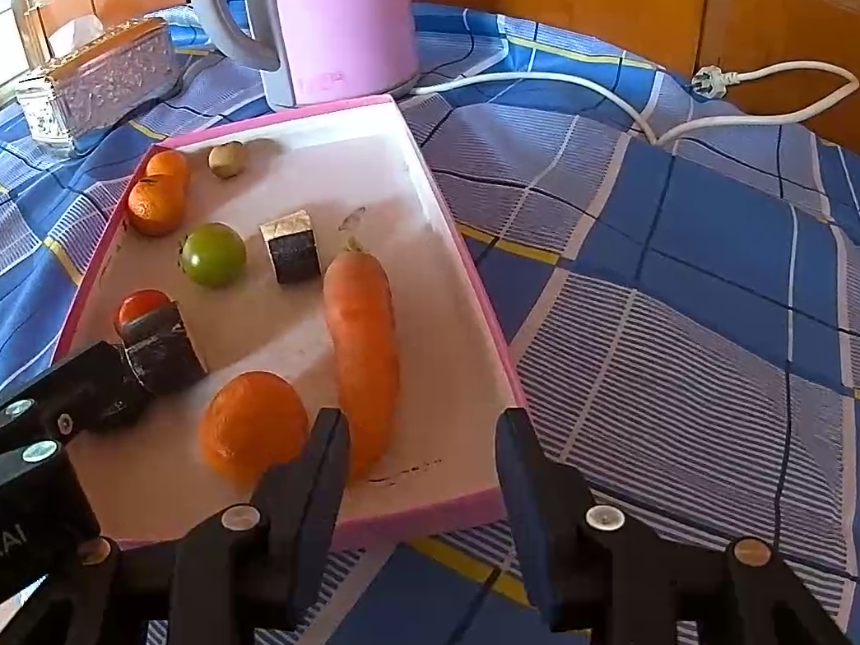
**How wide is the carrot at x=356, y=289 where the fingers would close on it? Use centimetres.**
2.4 cm

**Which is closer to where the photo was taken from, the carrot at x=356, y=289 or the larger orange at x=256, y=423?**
the larger orange

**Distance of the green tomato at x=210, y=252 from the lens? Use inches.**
9.3 in

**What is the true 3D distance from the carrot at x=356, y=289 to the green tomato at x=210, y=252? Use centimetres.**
8.7 cm

